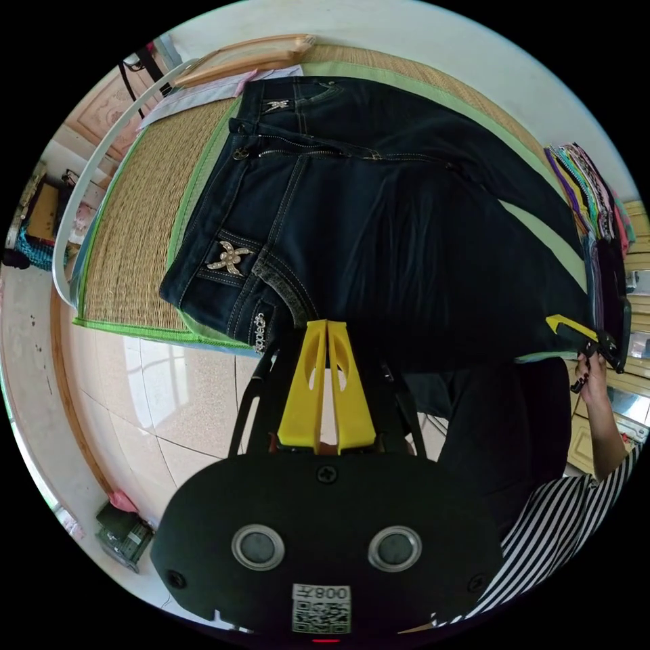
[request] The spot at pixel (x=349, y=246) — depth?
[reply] 16.6 centimetres
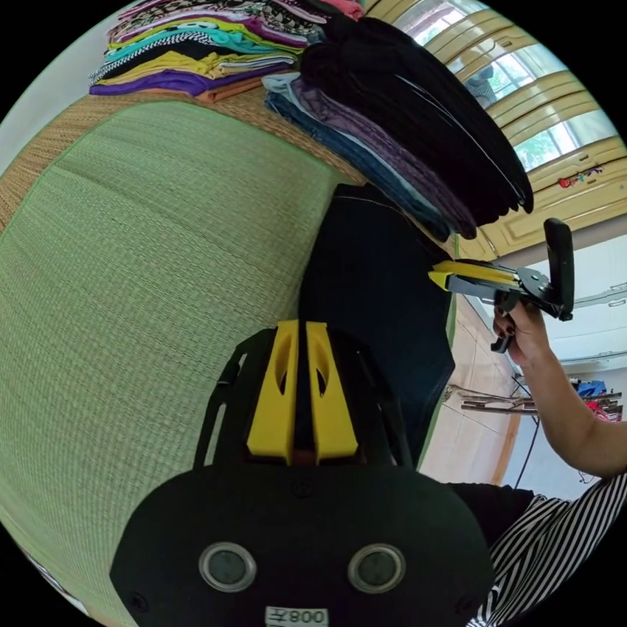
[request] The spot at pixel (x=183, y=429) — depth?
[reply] 13.6 centimetres
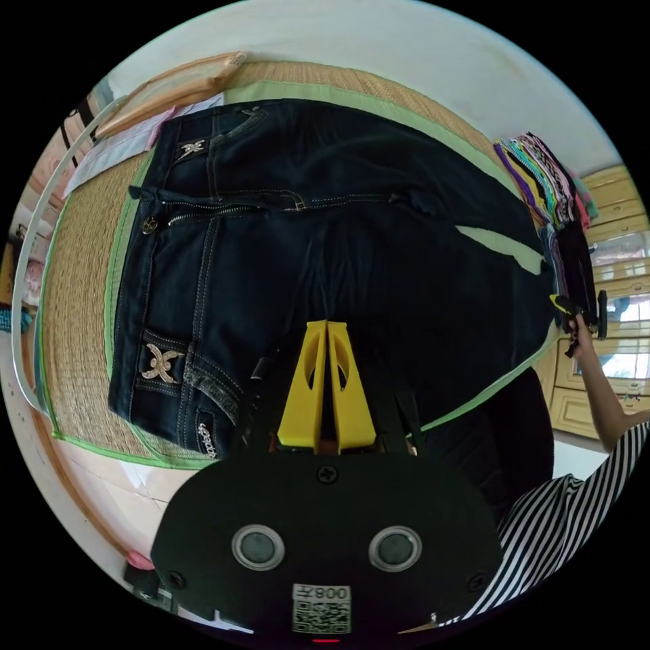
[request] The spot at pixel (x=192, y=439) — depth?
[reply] 12.1 centimetres
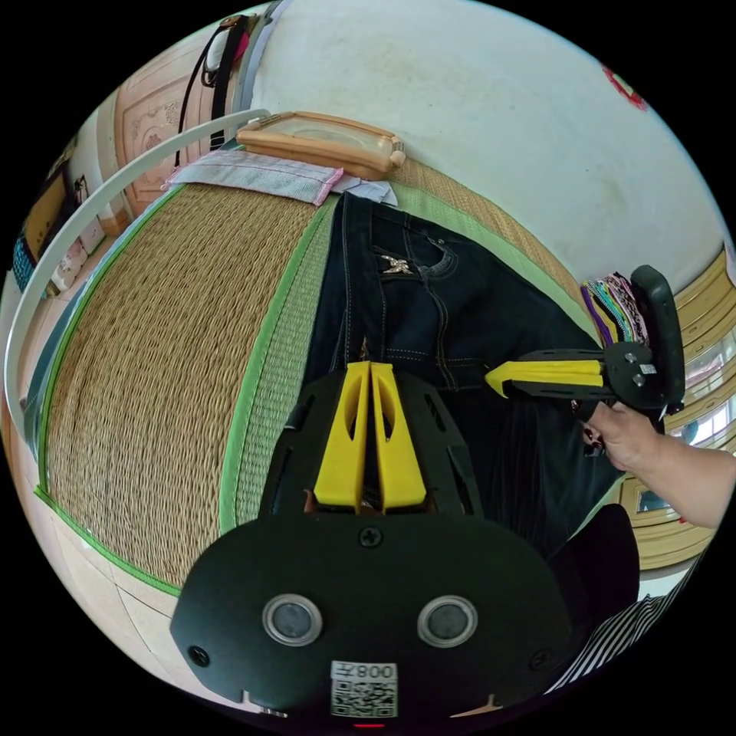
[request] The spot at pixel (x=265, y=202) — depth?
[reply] 21.5 centimetres
